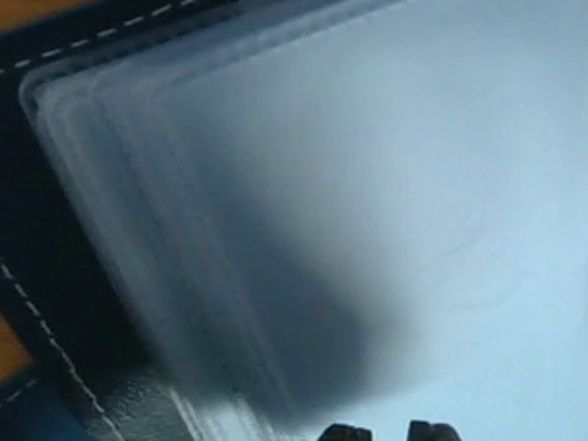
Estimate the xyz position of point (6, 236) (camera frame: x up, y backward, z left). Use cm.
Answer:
(-0.2, -8.8, 3.1)

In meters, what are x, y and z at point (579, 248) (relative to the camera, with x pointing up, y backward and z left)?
(-0.004, -0.100, -0.039)

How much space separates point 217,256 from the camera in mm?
87

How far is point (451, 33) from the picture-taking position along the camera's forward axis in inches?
3.10

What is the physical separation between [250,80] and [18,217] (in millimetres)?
31

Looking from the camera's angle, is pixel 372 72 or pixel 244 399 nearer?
pixel 372 72

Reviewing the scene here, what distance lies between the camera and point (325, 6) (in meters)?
0.075

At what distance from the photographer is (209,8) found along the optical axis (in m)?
0.080

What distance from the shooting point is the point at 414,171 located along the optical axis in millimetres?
86

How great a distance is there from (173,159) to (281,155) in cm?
1.1

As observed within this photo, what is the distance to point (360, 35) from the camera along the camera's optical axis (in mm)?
77

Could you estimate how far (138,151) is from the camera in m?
0.078

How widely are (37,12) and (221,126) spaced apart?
0.023m

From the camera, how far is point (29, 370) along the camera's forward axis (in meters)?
0.102

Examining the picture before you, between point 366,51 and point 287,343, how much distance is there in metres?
0.038

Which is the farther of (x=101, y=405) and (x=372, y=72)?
(x=101, y=405)

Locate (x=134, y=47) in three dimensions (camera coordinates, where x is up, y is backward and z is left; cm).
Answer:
(1.7, -7.8, 1.6)

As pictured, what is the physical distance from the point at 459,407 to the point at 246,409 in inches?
1.22

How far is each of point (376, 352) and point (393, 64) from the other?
0.128ft

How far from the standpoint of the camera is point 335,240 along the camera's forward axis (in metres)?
0.088
